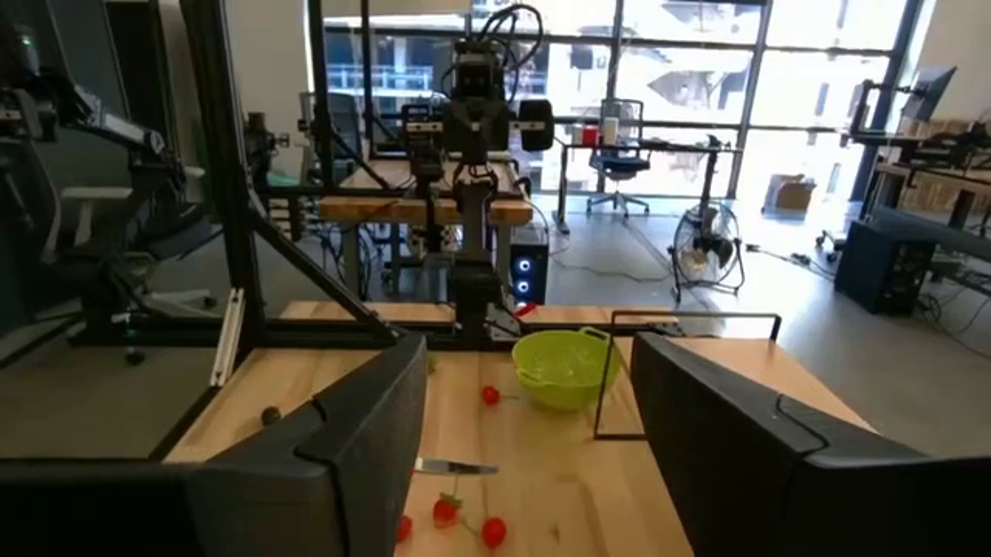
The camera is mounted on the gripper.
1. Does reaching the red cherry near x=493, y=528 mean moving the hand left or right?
left
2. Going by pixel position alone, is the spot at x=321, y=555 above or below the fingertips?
below
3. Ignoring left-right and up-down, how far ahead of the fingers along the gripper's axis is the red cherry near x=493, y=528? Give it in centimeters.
27.6 centimeters
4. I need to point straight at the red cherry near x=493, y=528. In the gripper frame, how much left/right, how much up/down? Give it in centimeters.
left 1.1 centimeters / down 34.6 centimeters
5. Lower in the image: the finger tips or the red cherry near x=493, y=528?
the red cherry near x=493, y=528
